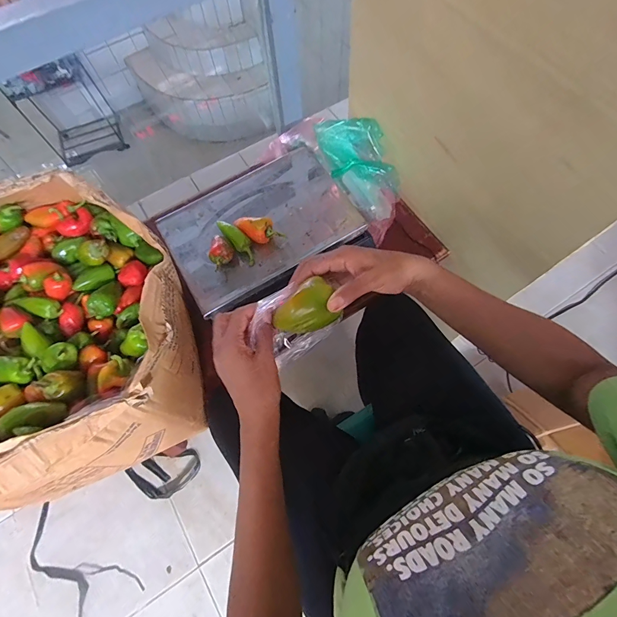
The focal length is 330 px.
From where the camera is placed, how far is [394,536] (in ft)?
0.91

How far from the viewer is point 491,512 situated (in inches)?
10.26

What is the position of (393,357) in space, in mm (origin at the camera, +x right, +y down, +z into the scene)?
(175, 102, 694)

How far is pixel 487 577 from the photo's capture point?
228mm

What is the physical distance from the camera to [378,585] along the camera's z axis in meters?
0.24

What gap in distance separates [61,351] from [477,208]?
684 mm

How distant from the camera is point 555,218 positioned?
463 mm

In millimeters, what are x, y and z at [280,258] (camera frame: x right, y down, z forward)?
(-49, -89, 599)

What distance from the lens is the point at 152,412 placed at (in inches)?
17.54

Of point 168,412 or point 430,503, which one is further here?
point 168,412

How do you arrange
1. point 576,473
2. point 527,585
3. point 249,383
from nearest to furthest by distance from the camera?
point 527,585 < point 576,473 < point 249,383

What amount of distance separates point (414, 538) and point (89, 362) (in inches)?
18.76

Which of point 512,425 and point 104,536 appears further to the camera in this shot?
point 104,536

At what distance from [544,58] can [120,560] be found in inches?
52.10

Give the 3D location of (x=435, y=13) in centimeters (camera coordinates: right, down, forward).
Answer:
(17.0, -39.4, 44.8)

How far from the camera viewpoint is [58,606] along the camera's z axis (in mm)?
858

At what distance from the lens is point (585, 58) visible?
13.17 inches

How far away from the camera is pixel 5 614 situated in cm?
90.7

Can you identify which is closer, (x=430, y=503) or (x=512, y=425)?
(x=430, y=503)

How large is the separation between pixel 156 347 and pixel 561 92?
56.0cm

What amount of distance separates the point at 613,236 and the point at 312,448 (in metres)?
1.30

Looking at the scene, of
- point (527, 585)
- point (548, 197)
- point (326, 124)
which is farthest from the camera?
point (326, 124)

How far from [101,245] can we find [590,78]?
657 mm
